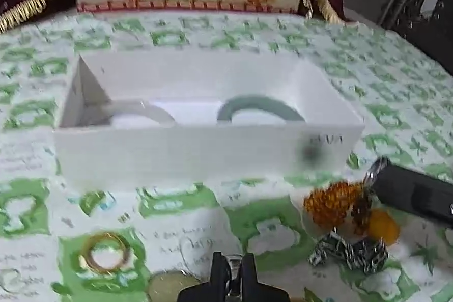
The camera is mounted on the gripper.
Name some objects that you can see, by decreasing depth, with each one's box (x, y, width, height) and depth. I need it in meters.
- white box: [54, 49, 310, 142], 0.241 m
- gold bangle: [80, 232, 50, 42], 0.146 m

